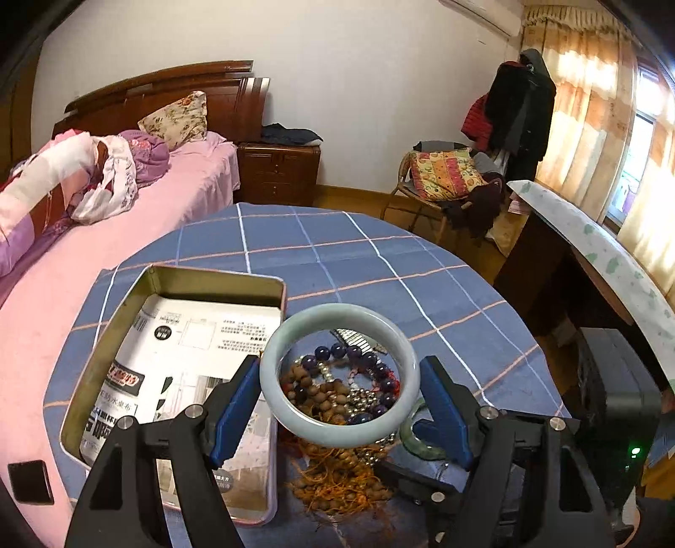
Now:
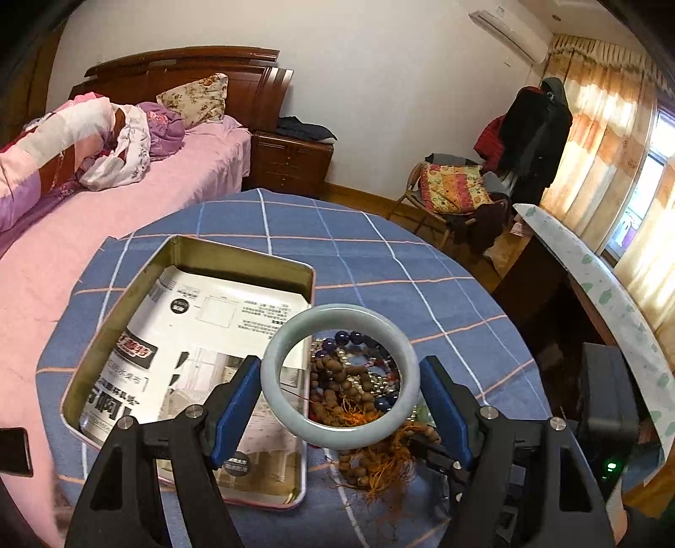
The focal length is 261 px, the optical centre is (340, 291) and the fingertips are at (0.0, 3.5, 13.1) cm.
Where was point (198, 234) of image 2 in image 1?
[178, 258]
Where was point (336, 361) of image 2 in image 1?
[319, 376]
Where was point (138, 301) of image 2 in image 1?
[124, 332]
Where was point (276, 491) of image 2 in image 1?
[256, 507]
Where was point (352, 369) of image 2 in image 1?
[333, 385]
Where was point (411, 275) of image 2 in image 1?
[397, 271]
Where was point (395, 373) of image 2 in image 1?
[383, 384]
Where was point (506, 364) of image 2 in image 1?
[507, 355]
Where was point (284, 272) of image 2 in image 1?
[258, 288]
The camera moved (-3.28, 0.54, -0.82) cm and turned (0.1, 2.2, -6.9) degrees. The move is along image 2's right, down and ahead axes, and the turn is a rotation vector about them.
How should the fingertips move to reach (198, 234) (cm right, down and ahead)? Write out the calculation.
Same point in image 1: (178, 258)
Lens distortion: too large to triangulate
Depth by eye ≈ 27.4 cm
Right of the camera ≈ -16.9 cm
Down from the camera ≈ -6.9 cm
From the fingertips = (right, down, depth) - fingertips = (-16.9, -6.9, 27.4) - (0.0, 3.5, 13.1) = (-16.9, -10.4, 14.3) cm
Is that point where the fingertips would close? no
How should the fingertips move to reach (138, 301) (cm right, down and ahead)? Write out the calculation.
Same point in image 1: (124, 332)
Lens distortion: too large to triangulate
Depth by eye ≈ 16.6 cm
Right of the camera ≈ -16.6 cm
Down from the camera ≈ 0.8 cm
From the fingertips = (right, down, depth) - fingertips = (-16.6, 0.8, 16.6) - (0.0, 3.5, 13.1) = (-16.6, -2.7, 3.5) cm
Is that point where the fingertips would close? no
